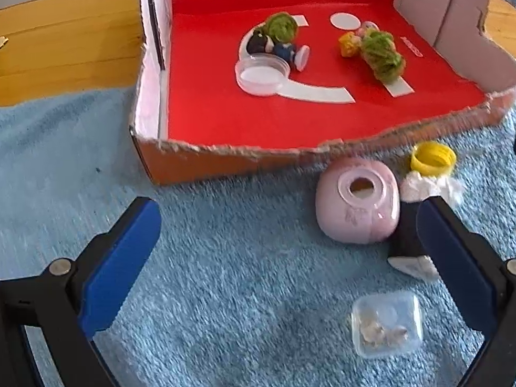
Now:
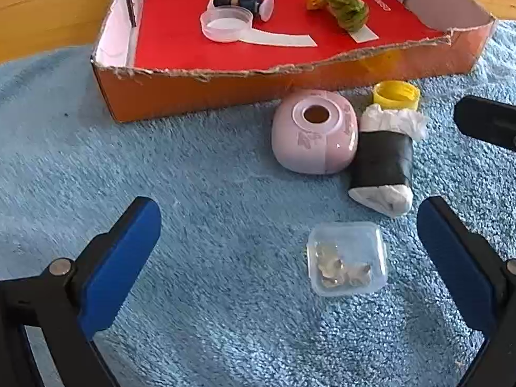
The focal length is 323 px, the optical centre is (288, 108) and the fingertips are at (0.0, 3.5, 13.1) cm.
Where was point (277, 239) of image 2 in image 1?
[322, 307]
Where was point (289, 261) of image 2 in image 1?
[333, 326]
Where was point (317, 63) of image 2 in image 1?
[366, 140]
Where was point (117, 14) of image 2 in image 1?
[150, 69]
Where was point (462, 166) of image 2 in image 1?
[490, 226]
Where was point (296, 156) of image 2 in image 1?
[341, 230]
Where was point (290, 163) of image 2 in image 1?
[334, 234]
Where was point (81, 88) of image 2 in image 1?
[112, 140]
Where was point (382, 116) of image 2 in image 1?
[422, 185]
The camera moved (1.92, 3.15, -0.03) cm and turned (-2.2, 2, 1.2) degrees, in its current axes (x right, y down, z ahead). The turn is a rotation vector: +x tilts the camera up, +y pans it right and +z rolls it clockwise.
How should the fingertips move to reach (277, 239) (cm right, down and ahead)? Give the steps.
In image 1: (322, 307)
Lens distortion: too large to triangulate
Depth by eye ≈ 14.2 cm
Right of the camera ≈ -0.5 cm
Down from the camera ≈ 6.1 cm
From the fingertips = (right, down, depth) - fingertips = (-0.5, 6.1, 14.2) - (0.0, 3.5, 13.1) = (-0.5, 2.6, 1.1) cm
Is that point where the fingertips would close? no
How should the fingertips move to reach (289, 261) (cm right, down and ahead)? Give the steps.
In image 1: (333, 326)
Lens distortion: too large to triangulate
Depth by eye ≈ 13.5 cm
Right of the camera ≈ 0.0 cm
Down from the camera ≈ 6.9 cm
From the fingertips = (right, down, depth) - fingertips = (0.0, 6.9, 13.5) - (0.0, 3.5, 13.1) = (0.0, 3.4, 0.4) cm
Is that point where the fingertips would close? no
